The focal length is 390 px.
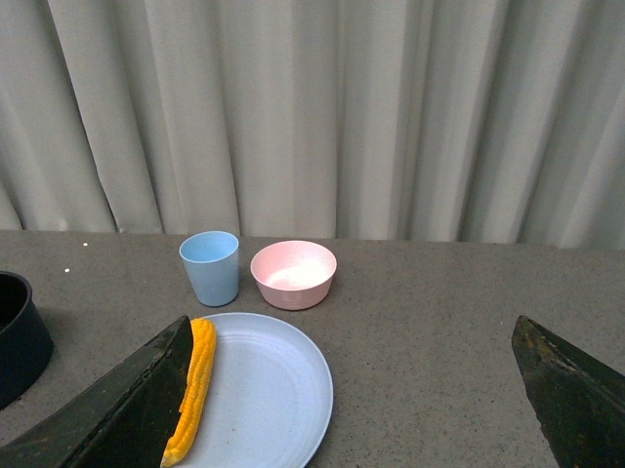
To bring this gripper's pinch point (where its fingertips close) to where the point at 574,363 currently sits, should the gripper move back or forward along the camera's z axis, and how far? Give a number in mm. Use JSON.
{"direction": "back", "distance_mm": 22}

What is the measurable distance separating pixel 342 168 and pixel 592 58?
0.384m

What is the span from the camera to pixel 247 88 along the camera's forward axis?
573 millimetres

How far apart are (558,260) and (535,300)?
13.1 centimetres

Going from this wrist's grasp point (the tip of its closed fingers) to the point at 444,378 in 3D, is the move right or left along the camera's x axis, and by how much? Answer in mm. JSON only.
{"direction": "right", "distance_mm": 136}

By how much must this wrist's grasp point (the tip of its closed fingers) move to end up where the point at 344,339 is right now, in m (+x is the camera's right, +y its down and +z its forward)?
(0.030, 0.102, 0.377)

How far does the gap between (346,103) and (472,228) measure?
321 mm

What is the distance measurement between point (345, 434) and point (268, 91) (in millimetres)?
458

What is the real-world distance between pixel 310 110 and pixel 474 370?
41.1 centimetres

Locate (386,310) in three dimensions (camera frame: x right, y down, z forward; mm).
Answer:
(98, 96, 522)

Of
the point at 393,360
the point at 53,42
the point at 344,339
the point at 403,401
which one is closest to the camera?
the point at 403,401

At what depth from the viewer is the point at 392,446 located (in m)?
0.358

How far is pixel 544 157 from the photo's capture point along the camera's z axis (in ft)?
2.045

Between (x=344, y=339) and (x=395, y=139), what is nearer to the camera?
(x=344, y=339)

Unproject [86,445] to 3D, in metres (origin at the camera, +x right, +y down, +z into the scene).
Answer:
(-0.036, 0.032, 0.060)

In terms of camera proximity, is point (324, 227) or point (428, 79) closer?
point (428, 79)

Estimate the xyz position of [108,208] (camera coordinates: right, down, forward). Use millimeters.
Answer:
(-368, -55, 697)

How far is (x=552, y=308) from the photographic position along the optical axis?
1.708ft

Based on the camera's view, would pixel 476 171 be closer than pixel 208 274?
No

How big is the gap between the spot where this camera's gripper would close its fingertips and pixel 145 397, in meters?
0.049

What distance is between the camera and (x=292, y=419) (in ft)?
1.242

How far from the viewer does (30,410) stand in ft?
1.310

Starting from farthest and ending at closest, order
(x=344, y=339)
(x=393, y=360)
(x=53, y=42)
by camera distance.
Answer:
1. (x=53, y=42)
2. (x=344, y=339)
3. (x=393, y=360)

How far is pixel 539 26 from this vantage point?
0.514 metres

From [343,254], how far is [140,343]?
12.90 inches

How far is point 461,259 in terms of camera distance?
0.628 m

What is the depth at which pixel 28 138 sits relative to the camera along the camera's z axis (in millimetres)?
616
